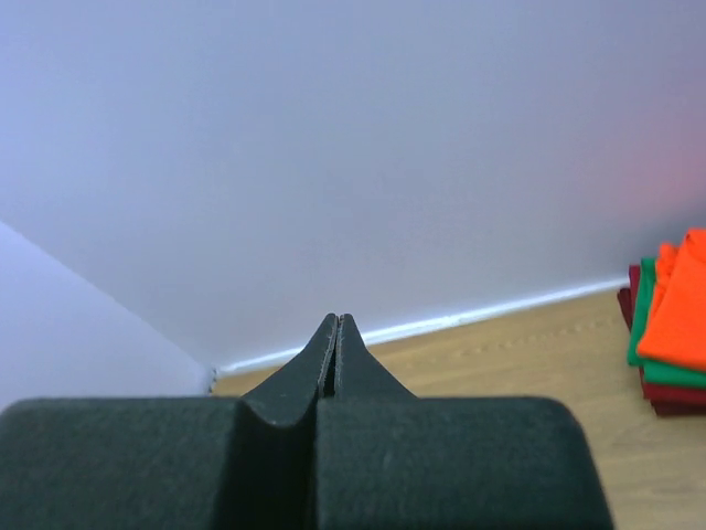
Okay, pixel (246,272) versus pixel (168,494): which one's closer to the camera? -> pixel (168,494)
Which is the far one, pixel (182,235) or pixel (463,29)? -> pixel (182,235)
18 inches — is pixel (620,253) closer than that to the camera? Write 1 for yes and 0 for no. -> 0
Say how far pixel (182,235) is from pixel (168,494). Roughly is fine. Write numbers in words. -> thirty-one inches
